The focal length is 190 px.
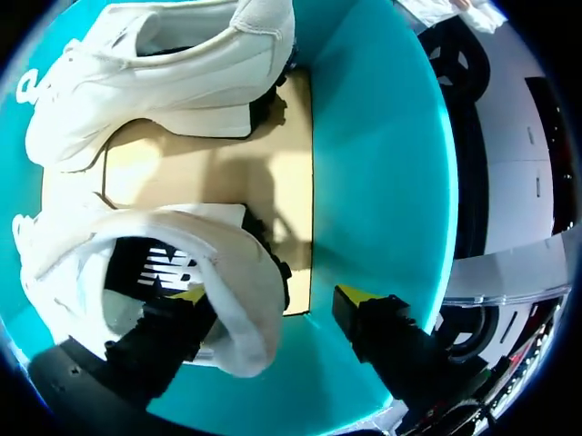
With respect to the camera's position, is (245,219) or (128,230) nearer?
(128,230)

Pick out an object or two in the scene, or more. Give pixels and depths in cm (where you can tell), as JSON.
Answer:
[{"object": "shoe", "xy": [227, 272]}, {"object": "teal shoebox", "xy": [382, 163], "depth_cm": 9.1}]

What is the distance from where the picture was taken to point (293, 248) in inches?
7.04

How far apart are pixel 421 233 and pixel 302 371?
0.383 ft

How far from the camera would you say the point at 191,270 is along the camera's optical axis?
4.52 inches

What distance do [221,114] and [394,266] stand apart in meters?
0.149

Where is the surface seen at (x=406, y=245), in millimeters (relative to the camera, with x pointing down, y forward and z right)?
(13, 75, 57)

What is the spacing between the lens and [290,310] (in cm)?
18.2

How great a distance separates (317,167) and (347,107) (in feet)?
0.208

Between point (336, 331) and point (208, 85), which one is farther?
point (336, 331)

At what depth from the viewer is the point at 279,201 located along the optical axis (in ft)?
0.568

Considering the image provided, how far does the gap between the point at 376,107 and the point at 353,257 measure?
0.095m

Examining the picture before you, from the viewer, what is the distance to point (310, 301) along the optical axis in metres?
0.182

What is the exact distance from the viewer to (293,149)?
173 mm

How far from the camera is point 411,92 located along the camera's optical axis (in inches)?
2.44

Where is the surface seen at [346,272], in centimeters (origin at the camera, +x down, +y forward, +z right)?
(3.9, 12.5, 4.3)

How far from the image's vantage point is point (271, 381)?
0.093m

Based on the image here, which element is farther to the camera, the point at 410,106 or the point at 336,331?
the point at 336,331
